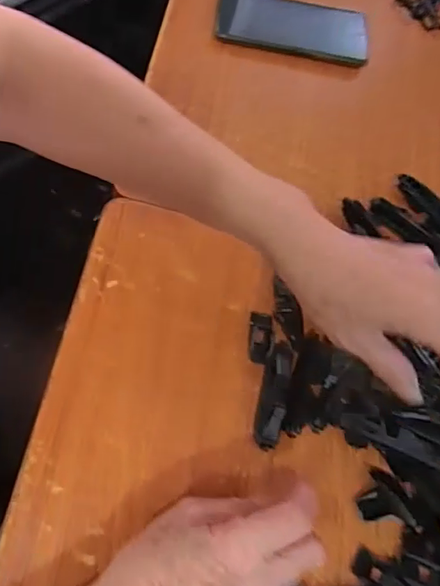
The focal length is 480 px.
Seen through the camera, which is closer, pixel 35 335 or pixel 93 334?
pixel 93 334

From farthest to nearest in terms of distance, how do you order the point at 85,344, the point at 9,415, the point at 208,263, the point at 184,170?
the point at 9,415 > the point at 208,263 > the point at 85,344 > the point at 184,170

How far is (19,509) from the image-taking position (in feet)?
1.121

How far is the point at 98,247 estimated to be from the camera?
0.409 m

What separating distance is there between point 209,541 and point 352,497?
147mm

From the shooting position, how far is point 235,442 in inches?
15.65

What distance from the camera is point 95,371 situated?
383 mm

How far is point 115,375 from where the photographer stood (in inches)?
15.27

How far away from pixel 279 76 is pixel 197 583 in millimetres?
471

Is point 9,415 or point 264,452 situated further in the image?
point 9,415

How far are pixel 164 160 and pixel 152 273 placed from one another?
5.80 inches

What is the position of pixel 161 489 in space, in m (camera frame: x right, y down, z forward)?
(-0.048, 0.141, 0.373)

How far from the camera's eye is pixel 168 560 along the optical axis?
0.306m

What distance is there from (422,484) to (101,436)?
24.0 centimetres

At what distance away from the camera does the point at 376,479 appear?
1.374 ft

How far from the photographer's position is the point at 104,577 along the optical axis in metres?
0.303

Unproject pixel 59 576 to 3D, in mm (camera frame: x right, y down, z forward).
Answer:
(-113, 190, 338)

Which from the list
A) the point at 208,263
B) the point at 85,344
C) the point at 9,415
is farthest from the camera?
the point at 9,415

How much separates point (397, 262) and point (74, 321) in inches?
9.37

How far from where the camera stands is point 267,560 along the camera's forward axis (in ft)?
1.019

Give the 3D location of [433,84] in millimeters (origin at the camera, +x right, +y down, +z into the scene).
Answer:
(226, -234, 569)

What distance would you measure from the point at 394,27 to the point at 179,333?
0.461m

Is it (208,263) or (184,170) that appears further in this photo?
(208,263)
